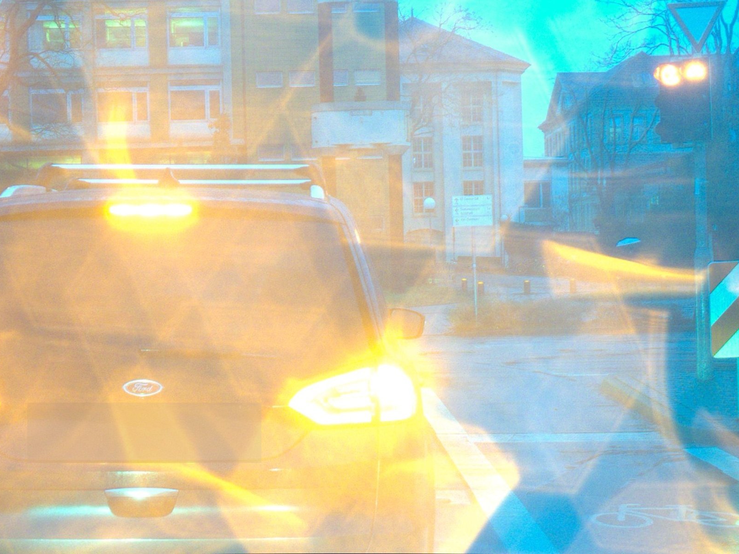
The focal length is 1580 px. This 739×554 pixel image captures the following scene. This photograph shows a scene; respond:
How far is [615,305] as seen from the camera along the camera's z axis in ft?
41.6

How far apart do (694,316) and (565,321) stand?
1010mm

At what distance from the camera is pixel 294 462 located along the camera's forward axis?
4.73 metres

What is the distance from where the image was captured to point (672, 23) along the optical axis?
15517 millimetres

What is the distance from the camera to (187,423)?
4719 millimetres

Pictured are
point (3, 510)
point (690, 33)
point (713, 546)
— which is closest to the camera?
point (3, 510)

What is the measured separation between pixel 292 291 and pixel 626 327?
322 inches

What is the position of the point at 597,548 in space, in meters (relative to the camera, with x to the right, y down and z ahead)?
(1.78, 2.11, 12.40)

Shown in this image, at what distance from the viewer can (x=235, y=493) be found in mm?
4681

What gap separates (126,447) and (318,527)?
617 millimetres

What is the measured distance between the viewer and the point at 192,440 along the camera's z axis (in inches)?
185

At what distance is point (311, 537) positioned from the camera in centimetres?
472

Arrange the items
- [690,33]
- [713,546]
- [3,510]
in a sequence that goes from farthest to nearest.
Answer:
[690,33] → [713,546] → [3,510]

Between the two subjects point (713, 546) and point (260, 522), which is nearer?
point (260, 522)

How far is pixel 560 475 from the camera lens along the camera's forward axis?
41.4 feet

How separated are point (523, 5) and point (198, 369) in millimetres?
11499

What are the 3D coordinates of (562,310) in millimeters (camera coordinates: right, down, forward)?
(1550, 268, 12740)

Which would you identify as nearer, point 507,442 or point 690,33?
point 507,442

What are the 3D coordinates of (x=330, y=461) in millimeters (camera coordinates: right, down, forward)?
(-114, 544, 4686)

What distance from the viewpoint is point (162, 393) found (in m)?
4.71

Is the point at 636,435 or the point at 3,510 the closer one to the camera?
the point at 3,510

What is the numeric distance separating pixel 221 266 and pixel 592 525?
27.4 ft

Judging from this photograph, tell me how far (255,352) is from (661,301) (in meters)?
8.27
